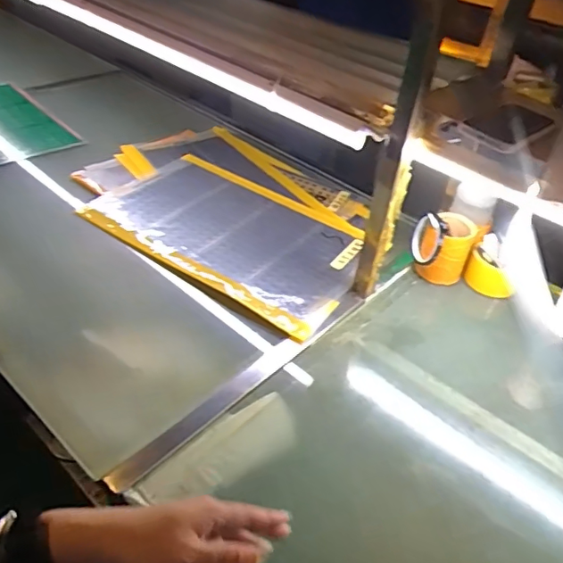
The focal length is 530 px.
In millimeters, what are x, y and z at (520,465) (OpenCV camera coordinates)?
(309, 237, 681)

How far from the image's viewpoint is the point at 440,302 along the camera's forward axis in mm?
924

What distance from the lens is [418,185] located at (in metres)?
1.016

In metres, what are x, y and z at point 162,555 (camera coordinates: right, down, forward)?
(-0.090, 0.207, 0.402)

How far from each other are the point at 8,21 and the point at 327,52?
975 mm

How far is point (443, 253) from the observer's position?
0.882 meters

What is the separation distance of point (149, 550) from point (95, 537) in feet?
0.133

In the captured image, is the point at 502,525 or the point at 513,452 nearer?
the point at 502,525

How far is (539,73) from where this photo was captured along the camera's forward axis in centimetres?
159.4

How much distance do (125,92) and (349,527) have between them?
4.326 ft

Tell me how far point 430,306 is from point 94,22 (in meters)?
0.765

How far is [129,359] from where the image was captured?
73.3cm

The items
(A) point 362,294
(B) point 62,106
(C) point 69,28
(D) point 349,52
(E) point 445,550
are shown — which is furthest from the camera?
(B) point 62,106

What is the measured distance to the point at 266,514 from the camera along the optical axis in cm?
46.7

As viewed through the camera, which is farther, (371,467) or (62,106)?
(62,106)

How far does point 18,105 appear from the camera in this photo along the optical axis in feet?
3.568

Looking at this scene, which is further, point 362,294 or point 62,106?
point 62,106

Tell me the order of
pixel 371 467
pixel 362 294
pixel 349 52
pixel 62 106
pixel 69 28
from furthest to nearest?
pixel 62 106 > pixel 69 28 > pixel 349 52 > pixel 362 294 > pixel 371 467

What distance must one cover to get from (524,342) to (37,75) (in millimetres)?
1459

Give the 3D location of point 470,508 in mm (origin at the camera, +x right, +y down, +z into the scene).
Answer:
(227, 271, 633)

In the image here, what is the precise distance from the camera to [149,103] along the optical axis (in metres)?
1.556

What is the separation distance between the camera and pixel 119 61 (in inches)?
54.49

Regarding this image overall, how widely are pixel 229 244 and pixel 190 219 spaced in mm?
90
